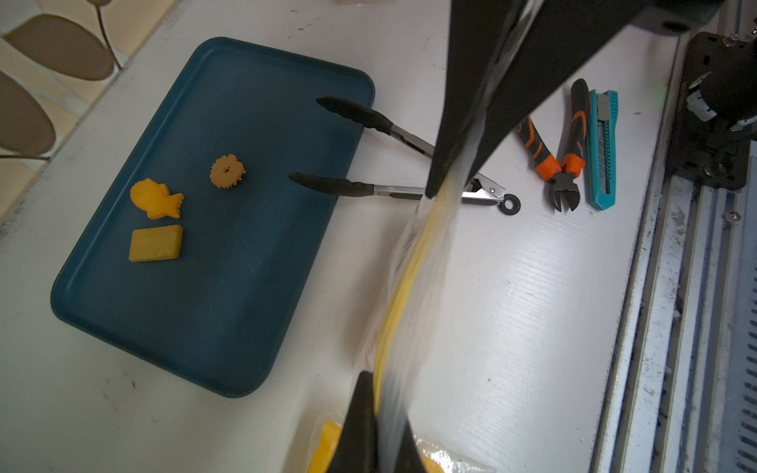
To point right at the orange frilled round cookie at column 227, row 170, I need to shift 18.4 cm to the left and 0.9 cm up.
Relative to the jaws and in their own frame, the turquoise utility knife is 25.2 cm to the right, 1.9 cm up and 23.6 cm forward.
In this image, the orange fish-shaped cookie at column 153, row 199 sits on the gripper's left.
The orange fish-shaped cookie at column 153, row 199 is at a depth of 30.5 cm.
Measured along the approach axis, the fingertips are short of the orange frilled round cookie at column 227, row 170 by 26.1 cm.
